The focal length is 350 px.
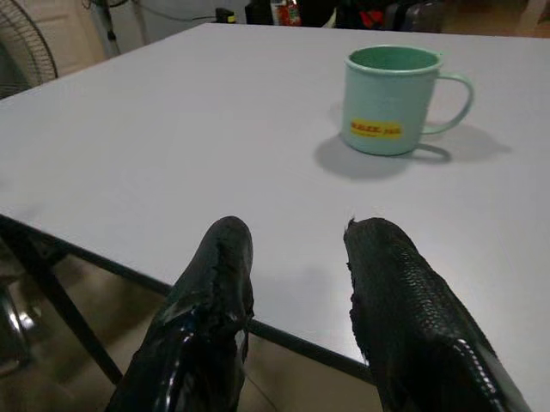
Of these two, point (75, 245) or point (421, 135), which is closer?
point (75, 245)

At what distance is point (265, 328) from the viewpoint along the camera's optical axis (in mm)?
193

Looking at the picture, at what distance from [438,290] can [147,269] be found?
0.681 feet

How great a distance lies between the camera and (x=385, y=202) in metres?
0.27

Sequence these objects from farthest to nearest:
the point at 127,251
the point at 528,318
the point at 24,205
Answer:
the point at 24,205, the point at 127,251, the point at 528,318

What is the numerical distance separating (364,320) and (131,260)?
0.673ft

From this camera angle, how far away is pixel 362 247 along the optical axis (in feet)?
0.28

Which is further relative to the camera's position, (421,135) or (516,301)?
(421,135)

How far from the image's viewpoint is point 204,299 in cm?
6.5

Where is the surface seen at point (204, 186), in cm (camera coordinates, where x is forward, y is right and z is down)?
(29.9, -6.0, -1.4)

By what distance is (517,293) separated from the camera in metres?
0.20

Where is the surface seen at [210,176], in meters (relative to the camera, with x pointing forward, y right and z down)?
(0.311, -0.057, -0.024)

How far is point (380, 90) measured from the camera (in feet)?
0.91

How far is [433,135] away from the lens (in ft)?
1.11

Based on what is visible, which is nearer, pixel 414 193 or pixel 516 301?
pixel 516 301

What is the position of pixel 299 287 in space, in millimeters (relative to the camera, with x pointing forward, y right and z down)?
(212, 15, 51)

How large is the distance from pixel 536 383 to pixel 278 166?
22.6 cm

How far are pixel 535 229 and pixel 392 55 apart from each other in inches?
7.48

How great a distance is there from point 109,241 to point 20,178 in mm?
157

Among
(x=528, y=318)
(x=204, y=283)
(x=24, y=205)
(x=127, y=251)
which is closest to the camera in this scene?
(x=204, y=283)

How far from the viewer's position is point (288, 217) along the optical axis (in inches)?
10.26

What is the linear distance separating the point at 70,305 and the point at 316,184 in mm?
550

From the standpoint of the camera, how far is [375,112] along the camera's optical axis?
290 millimetres
